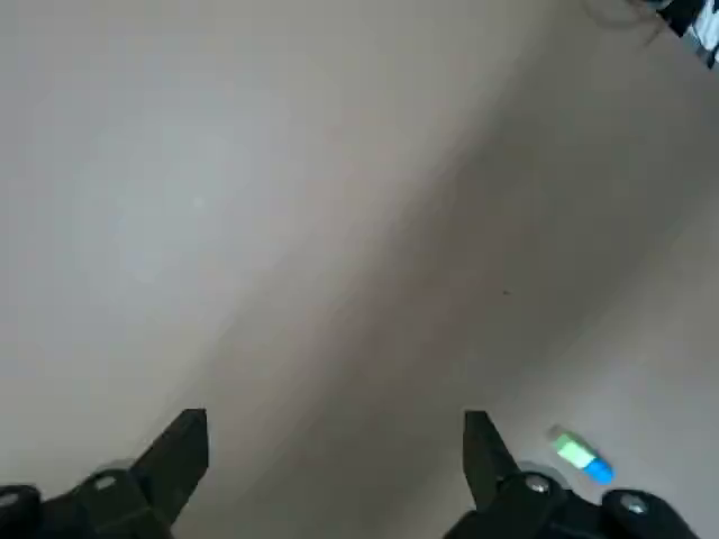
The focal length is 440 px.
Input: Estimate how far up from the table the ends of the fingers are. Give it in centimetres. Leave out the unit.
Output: 32.6
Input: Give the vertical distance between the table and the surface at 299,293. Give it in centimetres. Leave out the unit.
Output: 0.0
